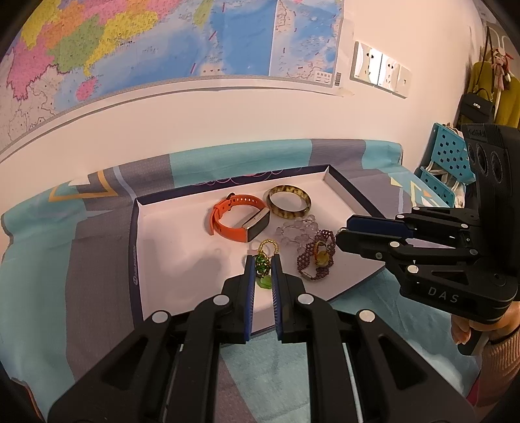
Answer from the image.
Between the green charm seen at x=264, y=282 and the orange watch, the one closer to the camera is the green charm.
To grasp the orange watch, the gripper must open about seven centimetres.
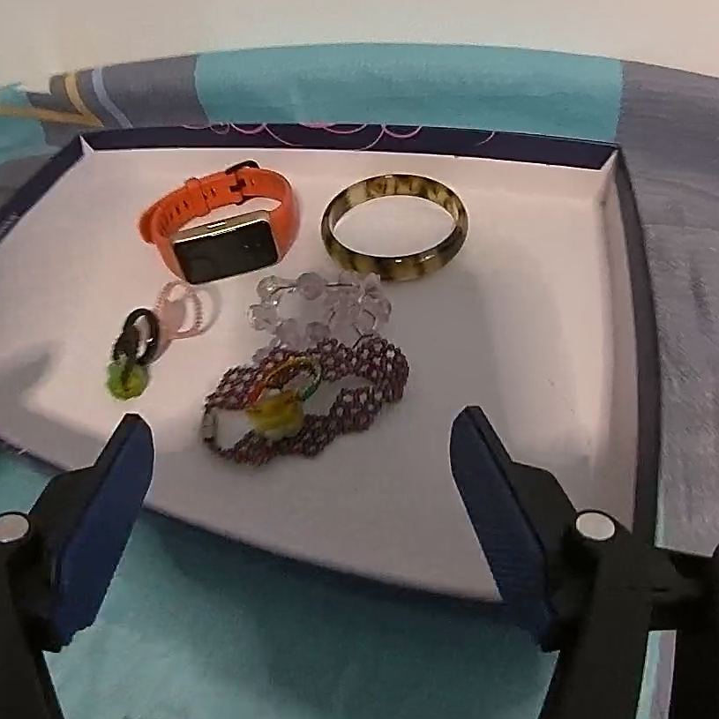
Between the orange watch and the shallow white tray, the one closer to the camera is the shallow white tray.
